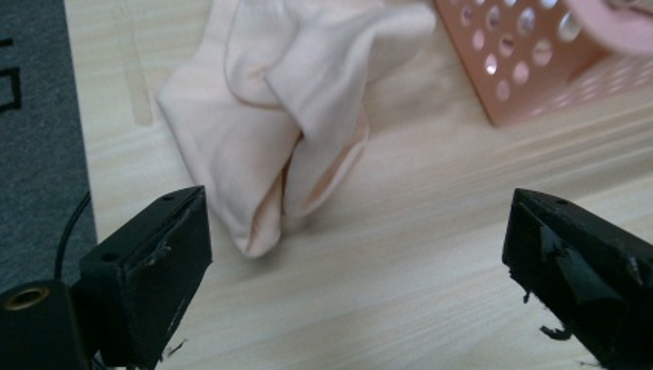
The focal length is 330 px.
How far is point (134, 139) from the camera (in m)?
0.176
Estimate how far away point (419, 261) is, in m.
0.168
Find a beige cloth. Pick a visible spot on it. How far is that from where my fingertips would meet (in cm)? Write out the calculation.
Where the fingertips would meet: at (356, 204), depth ≈ 11.2 cm
Beige cloth: at (262, 99), depth ≈ 18.4 cm
Forward = object depth - fingertip depth = 18.4 - 11.2 = 7.2 cm
Right of the fingertips ≈ -4.5 cm
Down from the fingertips ≈ -5.4 cm
Straight-line distance = sqrt(forward^2 + right^2 + down^2) = sqrt(7.2^2 + (-4.5)^2 + (-5.4)^2) = 10.1 cm
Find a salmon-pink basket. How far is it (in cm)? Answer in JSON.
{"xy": [553, 54], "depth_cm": 12.9}
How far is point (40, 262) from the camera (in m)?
0.750
